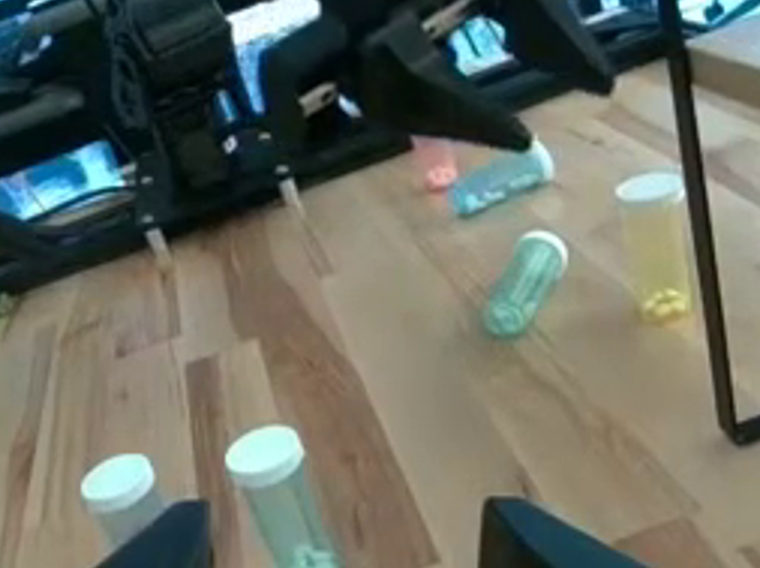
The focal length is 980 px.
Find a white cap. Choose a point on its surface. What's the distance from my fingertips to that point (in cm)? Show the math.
Where the fingertips would meet: at (365, 536), depth ≈ 10.9 cm
White cap: at (265, 455), depth ≈ 33.3 cm
Forward = object depth − fingertip depth = 33.3 − 10.9 = 22.4 cm
Right of the fingertips ≈ -1.2 cm
Down from the fingertips ≈ 1.0 cm
Straight-line distance = √(forward² + right² + down²) = √(22.4² + (-1.2)² + 1.0²) = 22.5 cm
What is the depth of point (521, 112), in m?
0.732
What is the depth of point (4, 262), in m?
0.754
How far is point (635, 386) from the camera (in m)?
0.400
